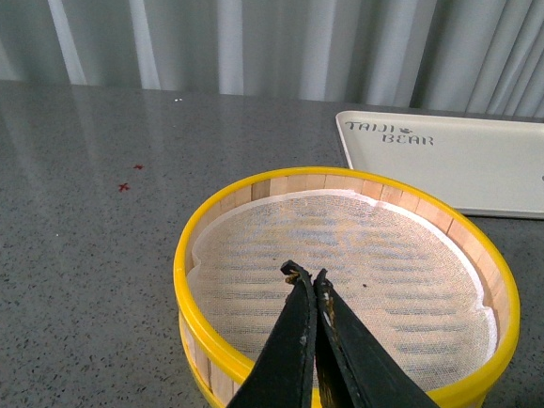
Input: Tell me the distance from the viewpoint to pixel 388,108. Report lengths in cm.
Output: 68.9
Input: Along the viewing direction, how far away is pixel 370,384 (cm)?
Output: 6.3
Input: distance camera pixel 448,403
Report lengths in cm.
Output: 16.7
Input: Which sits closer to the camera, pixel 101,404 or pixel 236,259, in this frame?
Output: pixel 101,404
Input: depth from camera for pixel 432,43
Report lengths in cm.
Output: 65.8
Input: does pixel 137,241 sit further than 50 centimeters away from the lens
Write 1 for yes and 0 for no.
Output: 0
